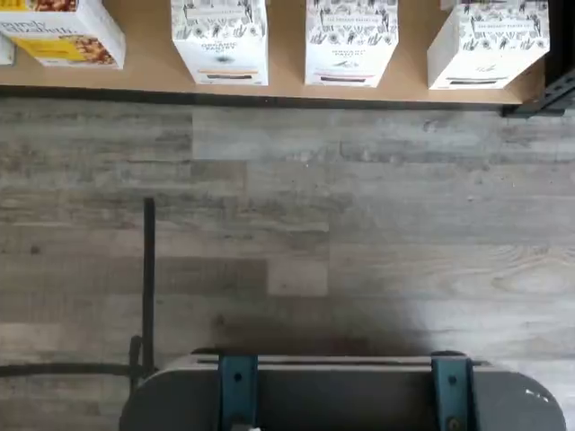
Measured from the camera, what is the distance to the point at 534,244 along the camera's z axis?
3.115 ft

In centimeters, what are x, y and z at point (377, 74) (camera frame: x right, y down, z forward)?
(12.5, -23.0, 82.5)

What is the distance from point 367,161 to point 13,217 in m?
0.63

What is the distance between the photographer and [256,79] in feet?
2.83

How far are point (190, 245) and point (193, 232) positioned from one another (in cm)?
2.4

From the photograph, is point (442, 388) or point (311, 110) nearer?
point (442, 388)

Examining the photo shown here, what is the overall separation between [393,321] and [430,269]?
11.1 centimetres

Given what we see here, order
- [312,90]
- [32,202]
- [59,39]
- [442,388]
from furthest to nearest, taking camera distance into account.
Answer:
[32,202] > [312,90] > [59,39] > [442,388]

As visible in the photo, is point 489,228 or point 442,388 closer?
point 442,388

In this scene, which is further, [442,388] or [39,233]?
[39,233]

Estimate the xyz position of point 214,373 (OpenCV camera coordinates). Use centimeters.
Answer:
(-9.0, 16.5, 60.6)

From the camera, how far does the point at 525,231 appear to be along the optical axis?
37.45 inches

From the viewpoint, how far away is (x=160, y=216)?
0.95 metres

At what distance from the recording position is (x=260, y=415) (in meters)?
0.61

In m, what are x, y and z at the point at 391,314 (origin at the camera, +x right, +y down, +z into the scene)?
(0.166, 0.155, 0.938)

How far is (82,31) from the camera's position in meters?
0.75

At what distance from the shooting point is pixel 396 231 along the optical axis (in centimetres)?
94.9

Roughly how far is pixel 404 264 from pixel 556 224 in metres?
0.27

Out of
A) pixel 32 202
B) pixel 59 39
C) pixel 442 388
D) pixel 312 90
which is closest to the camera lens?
pixel 442 388

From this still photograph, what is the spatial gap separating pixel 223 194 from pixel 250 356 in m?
0.42

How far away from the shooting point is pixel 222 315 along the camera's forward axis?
3.081 feet

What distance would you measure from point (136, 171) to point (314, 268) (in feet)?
1.17

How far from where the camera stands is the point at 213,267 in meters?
0.95
